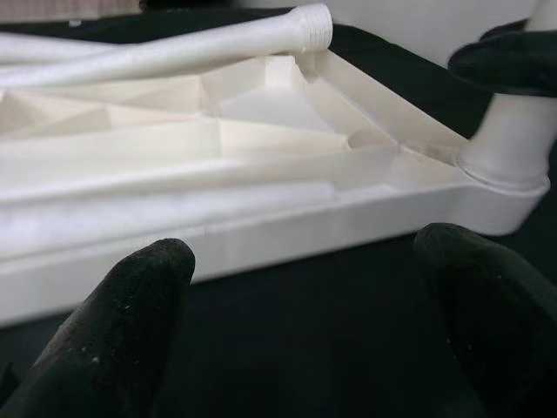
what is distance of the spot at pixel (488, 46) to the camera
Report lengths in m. 0.163 m.
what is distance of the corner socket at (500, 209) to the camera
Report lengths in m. 0.211 m.
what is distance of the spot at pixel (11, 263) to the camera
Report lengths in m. 0.141 m.
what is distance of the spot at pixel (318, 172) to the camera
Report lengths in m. 0.234 m.
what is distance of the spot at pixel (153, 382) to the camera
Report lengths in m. 0.068 m.
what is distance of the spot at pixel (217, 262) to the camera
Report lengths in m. 0.181 m.
